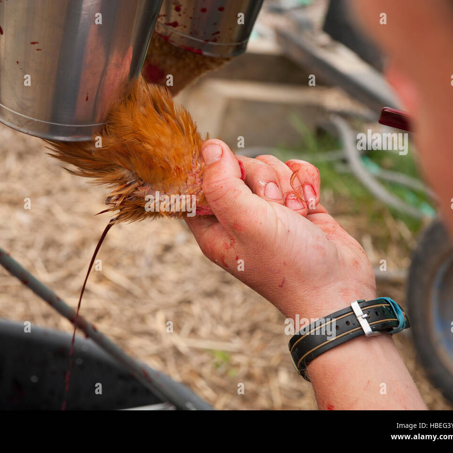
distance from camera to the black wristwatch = 475 mm
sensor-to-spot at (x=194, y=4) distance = 522 mm
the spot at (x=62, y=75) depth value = 436 mm
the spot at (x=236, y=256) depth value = 500 mm
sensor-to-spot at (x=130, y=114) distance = 474 mm
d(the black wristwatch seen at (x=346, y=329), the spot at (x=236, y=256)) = 74 mm
